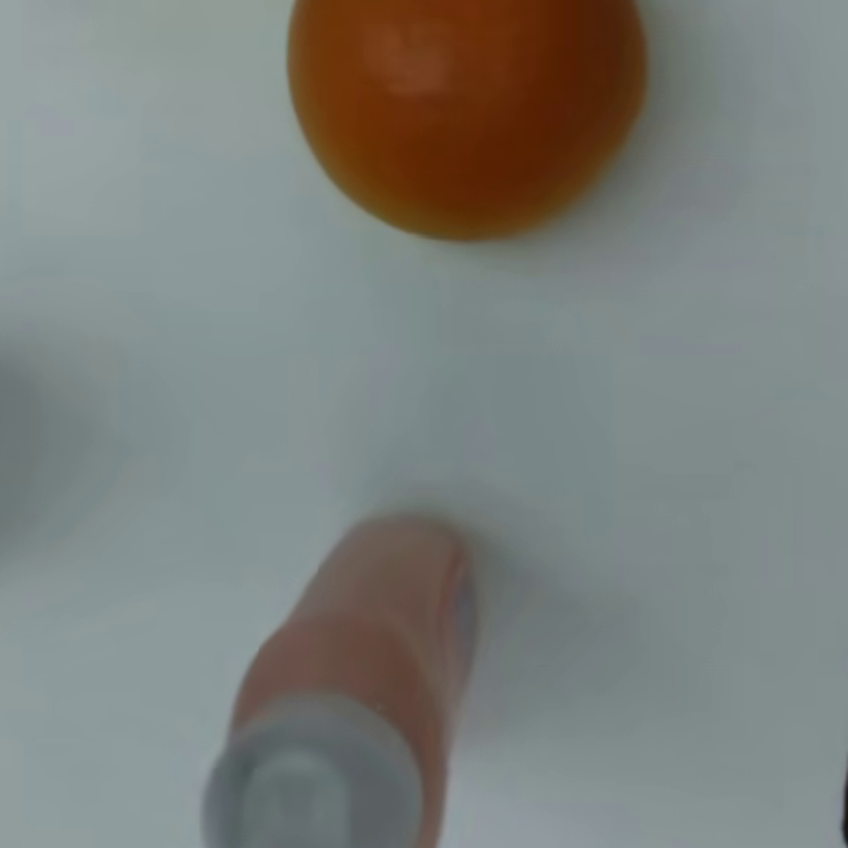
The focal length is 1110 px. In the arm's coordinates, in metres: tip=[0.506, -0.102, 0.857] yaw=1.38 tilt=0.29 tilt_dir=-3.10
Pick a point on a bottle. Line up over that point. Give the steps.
Bottle: at (326, 789)
Where the gripper would land: (435, 554)
Gap right in the picture ≈ -0.013 m
Gap up in the picture ≈ -0.014 m
Picture right, in the arm's axes = (cos(yaw), sin(yaw)) = (cos(1.38), sin(1.38)) = (0.190, 0.982)
Picture up, in the arm's axes = (-sin(yaw), cos(yaw)) = (-0.982, 0.190)
Move = gap right × picture right + gap up × picture up = -0.013 × (0.190, 0.982) + (-0.014) × (-0.982, 0.190) = (0.011, -0.015) m
Goal = tip + move = (0.506, -0.102) + (0.011, -0.015) = (0.517, -0.117) m
Distance to move = √(0.011² + (-0.015)²) = 0.019 m
Lined up before moving (within 0.02 m)? 0.019 < 0.02, so yes
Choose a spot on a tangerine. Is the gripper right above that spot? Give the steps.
Tangerine: at (460, 119)
Where the gripper would land: (435, 554)
Gap right in the picture ≈ 0.005 m
Gap up in the picture ≈ 0.079 m
Picture right, in the arm's axes = (cos(yaw), sin(yaw)) = (cos(1.38), sin(1.38)) = (0.190, 0.982)
Picture up, in the arm's axes = (-sin(yaw), cos(yaw)) = (-0.982, 0.190)
Move = gap right × picture right + gap up × picture up = 0.005 × (0.190, 0.982) + 0.079 × (-0.982, 0.190) = (-0.077, 0.020) m
Goal = tip + move = (0.506, -0.102) + (-0.077, 0.020) = (0.429, -0.082) m
Distance to move = √((-0.077)² + 0.020²) = 0.080 m
Lined up (within 0.02 m)? 0.080 ≥ 0.02, so no
